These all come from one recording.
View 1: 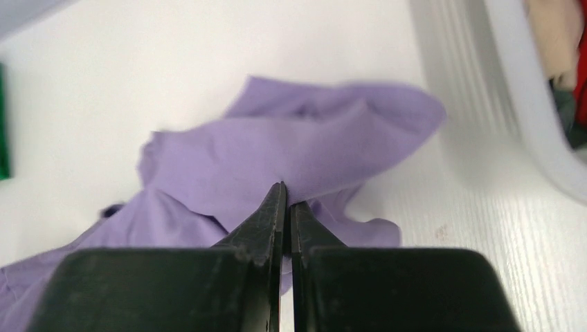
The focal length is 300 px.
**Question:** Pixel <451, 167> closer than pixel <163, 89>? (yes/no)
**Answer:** yes

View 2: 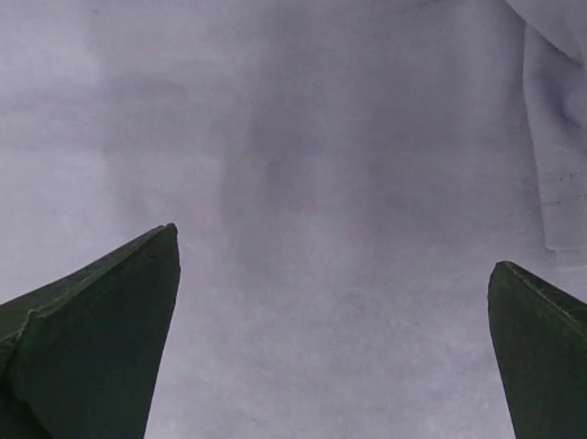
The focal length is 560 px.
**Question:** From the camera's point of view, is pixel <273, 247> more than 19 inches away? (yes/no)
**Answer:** no

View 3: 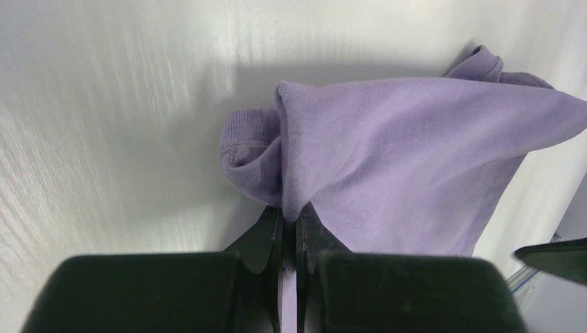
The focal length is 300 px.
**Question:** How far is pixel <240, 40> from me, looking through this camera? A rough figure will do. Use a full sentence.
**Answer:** Relative to the camera, pixel <240, 40> sits at a depth of 5 inches.

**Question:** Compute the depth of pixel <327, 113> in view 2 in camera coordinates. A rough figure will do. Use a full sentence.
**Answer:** The camera depth at pixel <327, 113> in view 2 is 7 inches.

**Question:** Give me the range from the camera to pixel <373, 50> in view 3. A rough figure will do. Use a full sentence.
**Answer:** By my estimate, pixel <373, 50> in view 3 is 6 inches from the camera.

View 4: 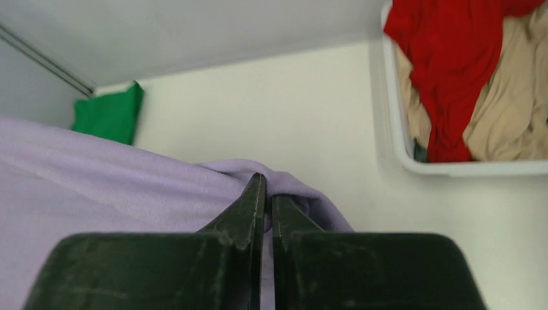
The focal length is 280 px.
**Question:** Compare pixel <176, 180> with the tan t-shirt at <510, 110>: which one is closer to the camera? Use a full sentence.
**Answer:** When pixel <176, 180> and the tan t-shirt at <510, 110> are compared by distance to the camera, the closer is pixel <176, 180>.

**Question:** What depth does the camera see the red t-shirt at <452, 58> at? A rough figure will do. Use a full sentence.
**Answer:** Seen from the camera, the red t-shirt at <452, 58> lies at a depth of 17 inches.

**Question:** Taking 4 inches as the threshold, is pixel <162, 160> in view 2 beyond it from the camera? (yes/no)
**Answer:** yes

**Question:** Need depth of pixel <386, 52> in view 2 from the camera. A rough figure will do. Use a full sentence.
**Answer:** The distance from the camera to pixel <386, 52> in view 2 is 7 inches.

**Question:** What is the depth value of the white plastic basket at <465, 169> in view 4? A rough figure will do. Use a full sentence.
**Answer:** The camera sees the white plastic basket at <465, 169> in view 4 at a depth of 14 inches.

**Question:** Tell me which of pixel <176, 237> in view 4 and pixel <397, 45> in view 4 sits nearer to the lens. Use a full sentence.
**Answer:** Out of pixel <176, 237> in view 4 and pixel <397, 45> in view 4, closest to the camera is pixel <176, 237> in view 4.

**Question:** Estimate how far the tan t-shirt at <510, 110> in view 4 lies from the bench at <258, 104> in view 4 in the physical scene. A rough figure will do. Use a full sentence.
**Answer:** As the crow flies, the bench at <258, 104> in view 4 to the tan t-shirt at <510, 110> in view 4 is 18 inches.

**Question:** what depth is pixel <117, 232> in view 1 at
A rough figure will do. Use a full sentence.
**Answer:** In camera coordinates, pixel <117, 232> in view 1 has a depth of 13 inches.

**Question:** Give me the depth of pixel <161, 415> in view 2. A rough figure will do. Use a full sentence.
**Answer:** The distance between the lens and pixel <161, 415> in view 2 is 10 inches.

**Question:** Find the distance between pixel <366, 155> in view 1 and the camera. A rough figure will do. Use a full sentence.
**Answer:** The distance from the camera to pixel <366, 155> in view 1 is 9 inches.

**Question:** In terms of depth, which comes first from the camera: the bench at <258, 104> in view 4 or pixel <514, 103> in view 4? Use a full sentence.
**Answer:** Of the bench at <258, 104> in view 4 and pixel <514, 103> in view 4, nearest the camera position is pixel <514, 103> in view 4.

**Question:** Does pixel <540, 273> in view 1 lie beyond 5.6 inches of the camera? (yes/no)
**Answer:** yes

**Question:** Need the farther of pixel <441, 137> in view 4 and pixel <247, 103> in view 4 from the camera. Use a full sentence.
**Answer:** Ranking pixel <441, 137> in view 4 and pixel <247, 103> in view 4 by depth, the farther comes out as pixel <247, 103> in view 4.

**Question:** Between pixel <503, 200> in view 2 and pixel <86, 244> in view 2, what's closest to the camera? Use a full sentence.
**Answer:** Between pixel <503, 200> in view 2 and pixel <86, 244> in view 2, the one closer to the camera is pixel <503, 200> in view 2.

